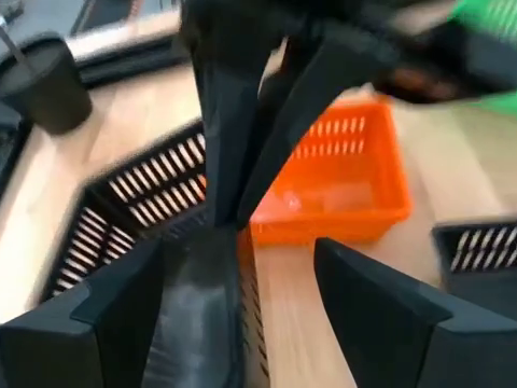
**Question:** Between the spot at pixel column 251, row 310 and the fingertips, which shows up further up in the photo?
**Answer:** the fingertips

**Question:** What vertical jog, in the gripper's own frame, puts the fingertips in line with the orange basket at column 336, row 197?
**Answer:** down by 5.3 cm

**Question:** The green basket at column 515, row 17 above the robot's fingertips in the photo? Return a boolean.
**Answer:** true

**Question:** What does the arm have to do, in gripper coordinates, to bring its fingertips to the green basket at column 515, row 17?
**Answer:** right by 29.5 cm; up by 10.6 cm; forward by 29.0 cm

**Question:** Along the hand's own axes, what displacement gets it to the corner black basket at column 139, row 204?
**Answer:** left by 5.9 cm; down by 3.3 cm; forward by 13.2 cm

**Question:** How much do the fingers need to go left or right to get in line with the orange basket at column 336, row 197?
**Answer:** right by 10.5 cm

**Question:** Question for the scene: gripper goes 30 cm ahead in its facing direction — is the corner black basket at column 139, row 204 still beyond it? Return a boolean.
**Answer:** false

